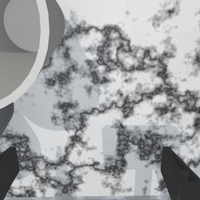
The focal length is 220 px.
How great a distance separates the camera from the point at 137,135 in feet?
0.665

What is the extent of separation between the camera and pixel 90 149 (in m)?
0.208

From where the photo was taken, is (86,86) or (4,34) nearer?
(4,34)

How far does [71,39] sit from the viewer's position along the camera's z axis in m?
0.176

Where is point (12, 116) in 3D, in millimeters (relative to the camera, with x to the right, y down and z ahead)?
(-77, 14, 197)

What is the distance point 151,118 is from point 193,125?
0.039 meters

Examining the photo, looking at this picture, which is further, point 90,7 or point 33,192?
point 33,192

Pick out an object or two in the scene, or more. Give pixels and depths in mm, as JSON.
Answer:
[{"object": "cup", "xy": [10, 48], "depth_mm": 163}]

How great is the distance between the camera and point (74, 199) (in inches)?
8.99

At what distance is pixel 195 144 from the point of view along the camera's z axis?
20.6 centimetres

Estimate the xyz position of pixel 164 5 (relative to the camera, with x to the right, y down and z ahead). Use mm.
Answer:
(49, -72, 168)

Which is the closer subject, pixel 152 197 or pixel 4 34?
pixel 4 34

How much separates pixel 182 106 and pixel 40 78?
0.406 feet

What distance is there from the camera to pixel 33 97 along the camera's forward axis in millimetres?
192

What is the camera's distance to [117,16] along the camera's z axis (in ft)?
0.559

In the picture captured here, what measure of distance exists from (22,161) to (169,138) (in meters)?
0.140

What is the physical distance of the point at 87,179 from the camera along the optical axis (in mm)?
218

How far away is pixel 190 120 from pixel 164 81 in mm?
45
